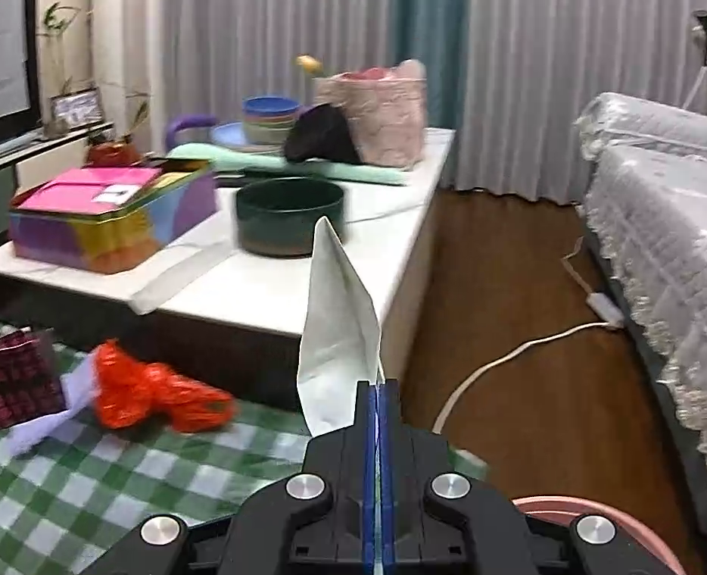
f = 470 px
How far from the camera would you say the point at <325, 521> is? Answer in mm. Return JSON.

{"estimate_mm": 75}

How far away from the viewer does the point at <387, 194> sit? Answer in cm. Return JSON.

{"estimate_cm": 75.3}

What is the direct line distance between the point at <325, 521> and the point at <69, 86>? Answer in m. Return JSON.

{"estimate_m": 2.211}

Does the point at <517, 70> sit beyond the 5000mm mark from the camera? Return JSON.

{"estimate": false}

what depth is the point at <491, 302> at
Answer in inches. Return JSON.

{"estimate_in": 49.8}

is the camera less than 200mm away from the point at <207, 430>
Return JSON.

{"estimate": false}

